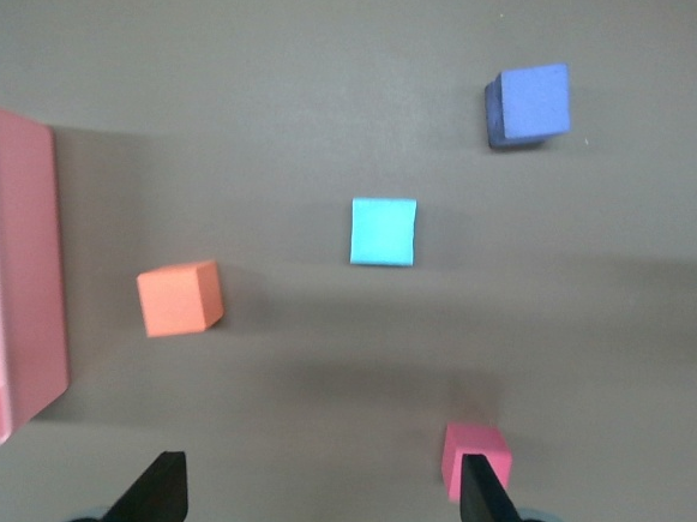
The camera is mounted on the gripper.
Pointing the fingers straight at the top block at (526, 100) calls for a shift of 16 centimeters right and 21 centimeters up.
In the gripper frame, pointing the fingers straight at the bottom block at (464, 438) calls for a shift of 13 centimeters right and 13 centimeters down.
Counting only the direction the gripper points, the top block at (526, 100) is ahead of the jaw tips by 26 centimeters.
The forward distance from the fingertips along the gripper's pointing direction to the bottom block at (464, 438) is 33 centimeters.
